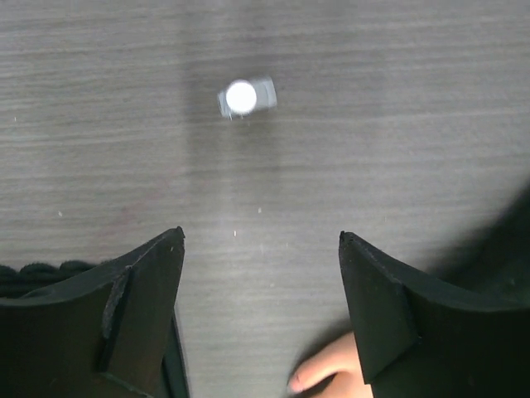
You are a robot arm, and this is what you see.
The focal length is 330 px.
Determine how far the end effector tips are from the white cap at (x=242, y=99). -> 6.9 centimeters
